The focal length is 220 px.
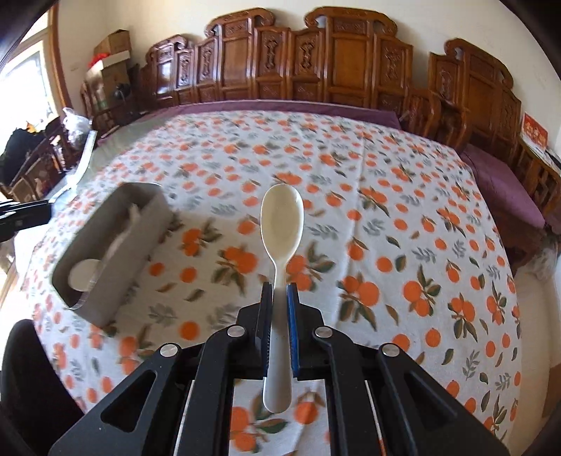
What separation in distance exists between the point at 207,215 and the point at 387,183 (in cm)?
29.5

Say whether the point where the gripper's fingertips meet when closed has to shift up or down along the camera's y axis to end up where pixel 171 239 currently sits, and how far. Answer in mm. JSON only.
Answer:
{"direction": "up", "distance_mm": 33}

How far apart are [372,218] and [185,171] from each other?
34.6 centimetres

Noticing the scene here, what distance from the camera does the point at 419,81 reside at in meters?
0.765

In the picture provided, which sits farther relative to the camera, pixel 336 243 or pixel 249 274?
pixel 336 243

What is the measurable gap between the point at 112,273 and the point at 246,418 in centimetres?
20.6

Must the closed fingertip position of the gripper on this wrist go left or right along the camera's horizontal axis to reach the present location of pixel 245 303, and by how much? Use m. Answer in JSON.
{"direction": "left", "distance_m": 0.034}

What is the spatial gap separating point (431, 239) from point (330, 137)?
1.052 feet

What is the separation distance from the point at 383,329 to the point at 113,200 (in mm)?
418

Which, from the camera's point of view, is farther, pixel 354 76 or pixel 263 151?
pixel 354 76

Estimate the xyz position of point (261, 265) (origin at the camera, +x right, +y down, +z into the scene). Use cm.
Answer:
(-1.9, 3.2, 23.7)

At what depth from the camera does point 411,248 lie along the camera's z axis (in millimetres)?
238

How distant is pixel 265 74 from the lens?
1.043 metres

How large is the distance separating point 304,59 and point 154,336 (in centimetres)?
136.4

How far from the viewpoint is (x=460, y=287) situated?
7.65 inches

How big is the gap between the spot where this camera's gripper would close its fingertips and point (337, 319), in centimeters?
9.3

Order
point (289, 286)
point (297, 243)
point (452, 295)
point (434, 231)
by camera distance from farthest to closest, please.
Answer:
point (434, 231)
point (452, 295)
point (297, 243)
point (289, 286)

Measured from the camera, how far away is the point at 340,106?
3.199ft

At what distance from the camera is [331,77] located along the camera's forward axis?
36.83 inches

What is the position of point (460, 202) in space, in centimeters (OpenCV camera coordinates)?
(34.1, -6.4, 29.5)

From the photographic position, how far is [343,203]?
0.297m

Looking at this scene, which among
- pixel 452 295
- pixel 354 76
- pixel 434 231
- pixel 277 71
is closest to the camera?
pixel 452 295

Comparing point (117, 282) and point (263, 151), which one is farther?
point (263, 151)

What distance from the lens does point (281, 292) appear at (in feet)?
0.404

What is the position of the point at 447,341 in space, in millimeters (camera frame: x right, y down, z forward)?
(179, 111, 156)

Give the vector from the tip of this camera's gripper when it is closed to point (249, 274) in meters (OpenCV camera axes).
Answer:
(-0.034, 0.005, 0.101)

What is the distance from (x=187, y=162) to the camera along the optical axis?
407mm
